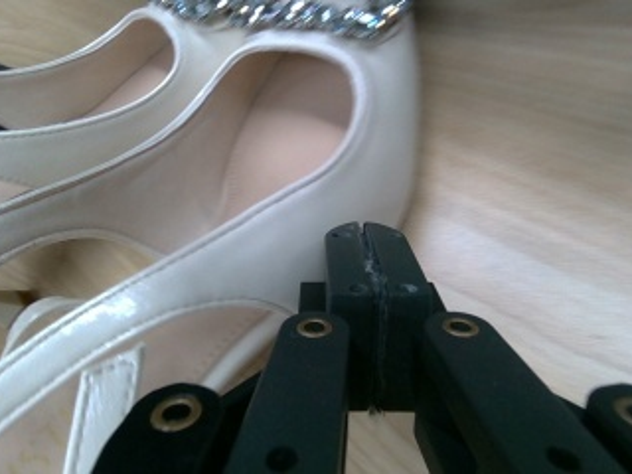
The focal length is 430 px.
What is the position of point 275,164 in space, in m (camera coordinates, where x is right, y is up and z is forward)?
(-0.016, 0.028, 0.170)

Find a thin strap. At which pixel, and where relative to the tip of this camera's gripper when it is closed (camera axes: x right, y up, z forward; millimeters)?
[30, 160], offset (-95, 29, 15)

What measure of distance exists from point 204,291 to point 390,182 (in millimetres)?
65

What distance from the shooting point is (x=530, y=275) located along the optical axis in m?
0.12

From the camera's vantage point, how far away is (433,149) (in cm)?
14.8

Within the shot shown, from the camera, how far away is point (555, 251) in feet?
0.39

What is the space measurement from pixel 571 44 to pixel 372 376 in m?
0.13

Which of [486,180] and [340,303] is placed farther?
[486,180]

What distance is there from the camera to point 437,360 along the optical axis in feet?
0.21

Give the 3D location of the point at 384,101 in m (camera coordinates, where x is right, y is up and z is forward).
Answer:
(0.021, 0.042, 0.132)

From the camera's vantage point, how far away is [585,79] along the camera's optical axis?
13.5 cm

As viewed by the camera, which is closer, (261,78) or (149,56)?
(261,78)

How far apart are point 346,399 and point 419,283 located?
0.03 m

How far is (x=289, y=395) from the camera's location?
0.187ft

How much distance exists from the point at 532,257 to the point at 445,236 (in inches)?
1.02

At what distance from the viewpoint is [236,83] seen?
168 mm

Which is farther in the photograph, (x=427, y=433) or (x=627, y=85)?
(x=627, y=85)

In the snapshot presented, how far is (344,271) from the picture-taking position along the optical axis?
8.4 cm
